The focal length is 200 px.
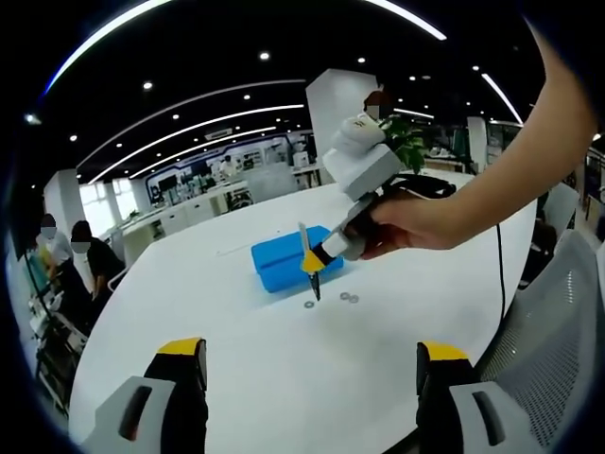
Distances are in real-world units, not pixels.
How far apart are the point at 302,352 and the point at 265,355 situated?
0.049 meters

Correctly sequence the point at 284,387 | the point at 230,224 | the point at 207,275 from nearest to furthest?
the point at 284,387, the point at 207,275, the point at 230,224

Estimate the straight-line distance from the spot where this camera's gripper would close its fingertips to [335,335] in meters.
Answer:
0.141

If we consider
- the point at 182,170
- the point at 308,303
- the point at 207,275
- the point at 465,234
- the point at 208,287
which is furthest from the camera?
the point at 182,170

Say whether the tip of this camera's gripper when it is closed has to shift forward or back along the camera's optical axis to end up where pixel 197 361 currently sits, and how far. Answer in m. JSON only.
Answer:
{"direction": "back", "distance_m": 0.046}

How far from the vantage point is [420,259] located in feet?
1.156

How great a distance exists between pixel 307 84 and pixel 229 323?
410.2cm

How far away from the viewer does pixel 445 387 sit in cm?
5.1

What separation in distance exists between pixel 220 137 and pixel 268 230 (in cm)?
489.5

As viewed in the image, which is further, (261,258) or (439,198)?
(261,258)

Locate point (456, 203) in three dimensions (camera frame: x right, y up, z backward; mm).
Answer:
(128, 38, -144)

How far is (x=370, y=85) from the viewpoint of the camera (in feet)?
8.084

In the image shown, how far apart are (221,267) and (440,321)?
1.579 ft

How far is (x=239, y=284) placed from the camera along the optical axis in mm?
388

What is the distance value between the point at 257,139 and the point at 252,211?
14.826 ft

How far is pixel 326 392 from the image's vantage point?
0.170 metres

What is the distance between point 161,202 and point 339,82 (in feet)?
16.786

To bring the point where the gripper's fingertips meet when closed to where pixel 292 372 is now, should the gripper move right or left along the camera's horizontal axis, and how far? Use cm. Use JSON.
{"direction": "left", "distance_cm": 2.9}

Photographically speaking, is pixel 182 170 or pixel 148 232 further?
pixel 182 170

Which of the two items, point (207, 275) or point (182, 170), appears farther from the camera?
point (182, 170)

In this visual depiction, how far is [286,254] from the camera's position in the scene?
1.464 ft

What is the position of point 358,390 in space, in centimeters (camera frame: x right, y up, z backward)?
(4.7, -15.2, -16.5)

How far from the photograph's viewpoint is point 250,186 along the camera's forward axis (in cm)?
169.4

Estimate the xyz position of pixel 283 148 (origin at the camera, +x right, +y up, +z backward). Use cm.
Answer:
(-76.9, 242.4, -449.9)

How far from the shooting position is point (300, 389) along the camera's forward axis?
0.582 ft

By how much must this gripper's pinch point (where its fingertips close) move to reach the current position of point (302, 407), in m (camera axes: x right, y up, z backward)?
(-0.016, -0.109, -0.041)

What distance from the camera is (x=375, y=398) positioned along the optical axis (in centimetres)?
15.1
